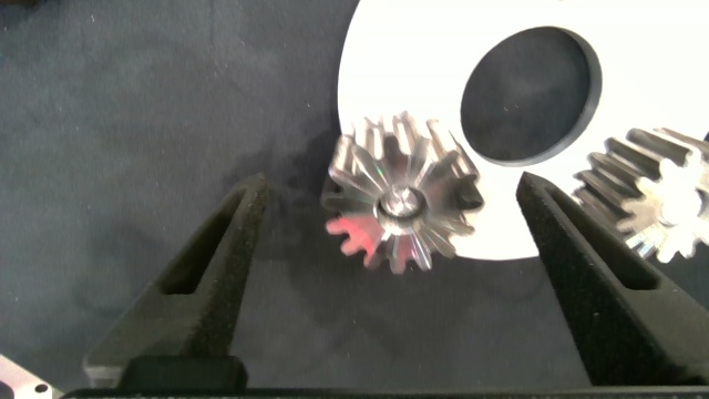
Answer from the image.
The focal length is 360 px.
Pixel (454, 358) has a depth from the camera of 7.9in.
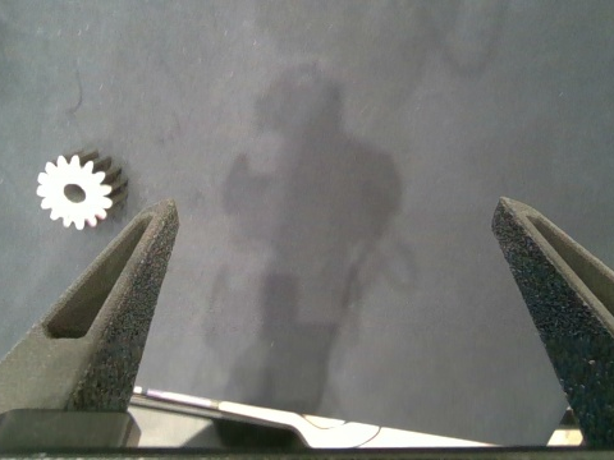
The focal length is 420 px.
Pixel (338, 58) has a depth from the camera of 11.0in.
